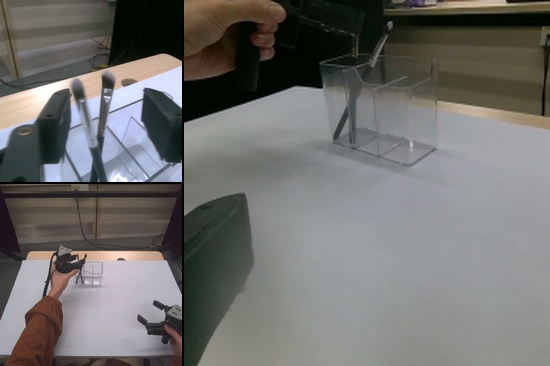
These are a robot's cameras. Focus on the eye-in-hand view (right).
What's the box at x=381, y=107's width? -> 13 cm
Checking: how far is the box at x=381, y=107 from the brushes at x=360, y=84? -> 3 cm
